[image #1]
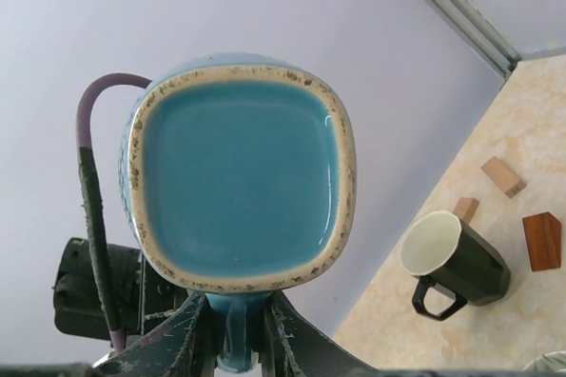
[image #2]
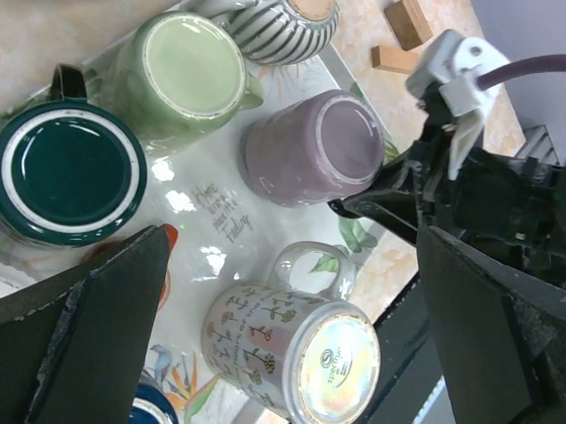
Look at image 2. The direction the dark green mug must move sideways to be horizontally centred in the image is right.
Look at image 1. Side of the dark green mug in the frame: right.
